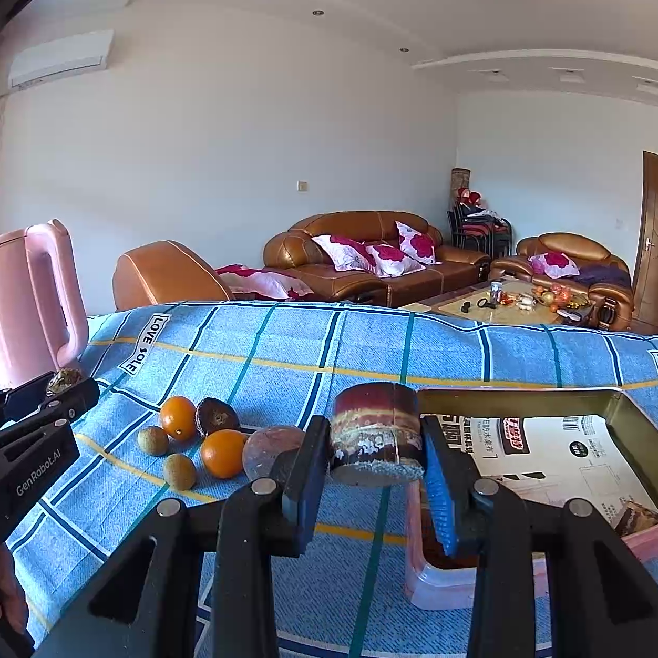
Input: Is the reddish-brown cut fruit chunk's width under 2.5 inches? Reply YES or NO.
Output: YES
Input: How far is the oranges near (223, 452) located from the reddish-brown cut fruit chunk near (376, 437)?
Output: approximately 5.8 inches
